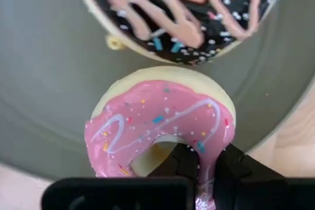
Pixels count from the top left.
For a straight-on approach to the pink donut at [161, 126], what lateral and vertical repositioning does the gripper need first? 19 mm left; 20 mm up.
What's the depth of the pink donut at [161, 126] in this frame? Roughly 80 mm.
